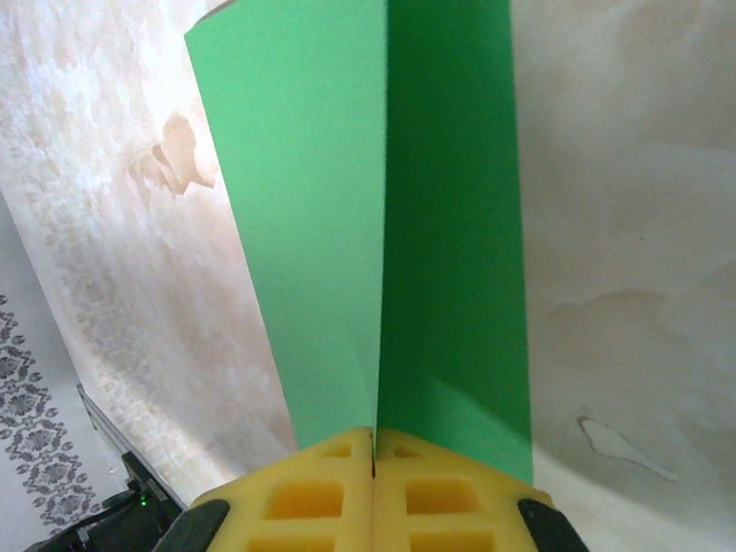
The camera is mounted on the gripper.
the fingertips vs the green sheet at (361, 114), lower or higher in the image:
lower
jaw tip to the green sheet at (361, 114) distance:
7.0 cm
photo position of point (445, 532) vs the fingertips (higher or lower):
lower
